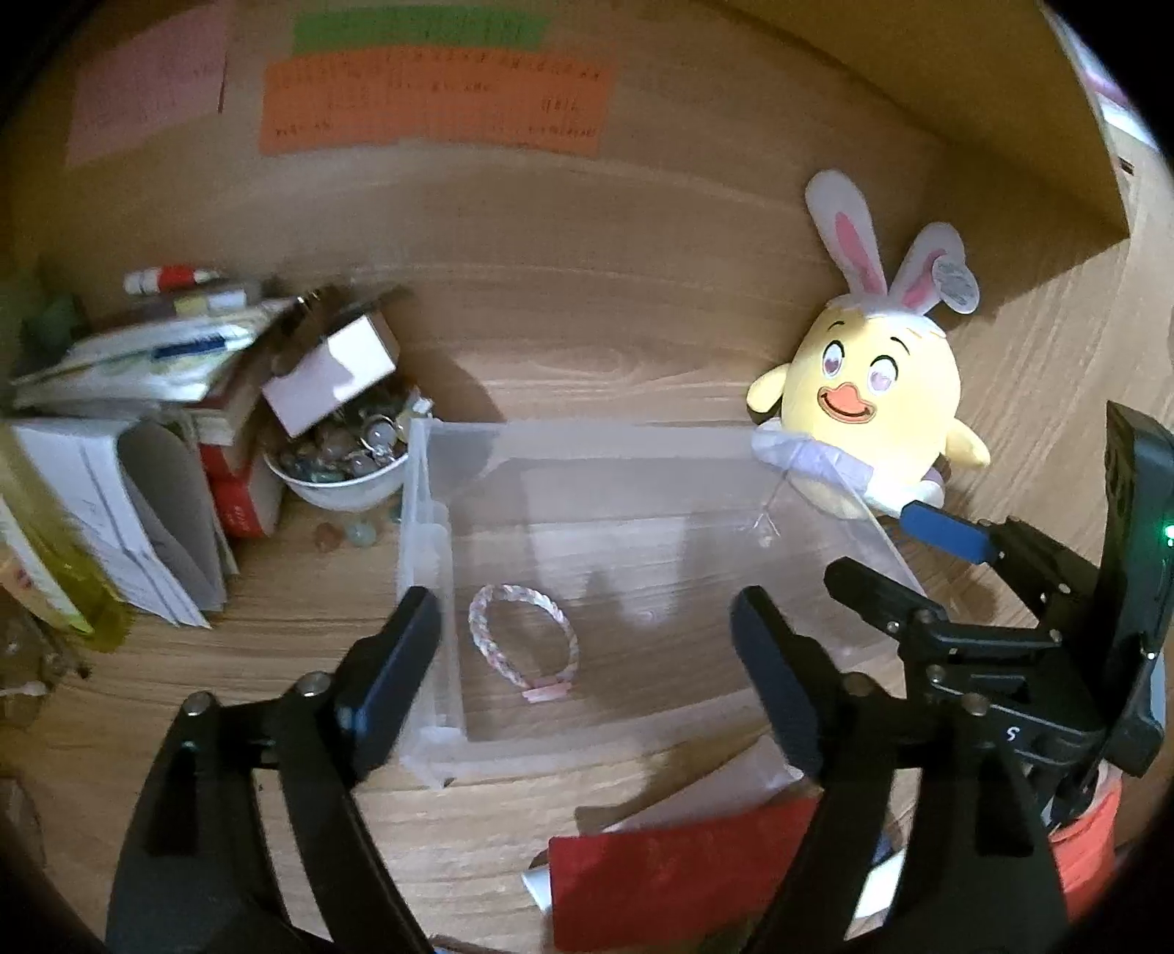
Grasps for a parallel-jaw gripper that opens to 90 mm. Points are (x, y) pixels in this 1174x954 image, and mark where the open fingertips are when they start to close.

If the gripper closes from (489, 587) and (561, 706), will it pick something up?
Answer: No

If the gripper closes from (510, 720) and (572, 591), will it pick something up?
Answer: Yes

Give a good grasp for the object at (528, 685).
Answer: [[504, 712], [537, 584]]

